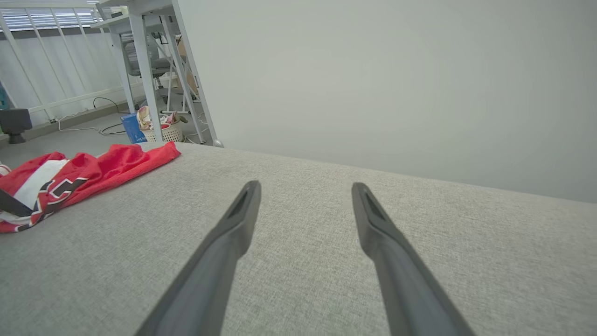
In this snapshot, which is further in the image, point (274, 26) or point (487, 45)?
point (274, 26)

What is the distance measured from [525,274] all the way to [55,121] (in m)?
3.22

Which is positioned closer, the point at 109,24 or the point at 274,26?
the point at 274,26

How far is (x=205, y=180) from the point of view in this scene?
0.31m

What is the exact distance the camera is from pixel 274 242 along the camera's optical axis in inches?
7.88

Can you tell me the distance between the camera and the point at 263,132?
0.66 meters

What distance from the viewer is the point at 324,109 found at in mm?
525

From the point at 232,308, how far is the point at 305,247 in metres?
0.07

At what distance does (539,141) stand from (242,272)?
0.48 meters

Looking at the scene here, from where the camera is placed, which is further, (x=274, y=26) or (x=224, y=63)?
(x=224, y=63)

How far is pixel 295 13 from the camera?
0.46 meters

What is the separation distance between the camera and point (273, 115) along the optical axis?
614 mm

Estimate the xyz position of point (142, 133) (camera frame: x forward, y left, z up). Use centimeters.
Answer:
(154.8, 105.6, 22.6)

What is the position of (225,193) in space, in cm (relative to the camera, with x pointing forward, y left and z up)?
(27.6, 8.6, -3.3)

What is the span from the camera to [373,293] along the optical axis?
0.500 ft

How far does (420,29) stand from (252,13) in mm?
354

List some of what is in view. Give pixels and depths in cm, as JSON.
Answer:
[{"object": "garment", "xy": [93, 170], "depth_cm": 31.3}, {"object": "plain wall", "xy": [396, 84], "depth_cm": 42.4}, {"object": "basket", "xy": [171, 133], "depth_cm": 141.4}]

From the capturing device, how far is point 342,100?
49.5cm
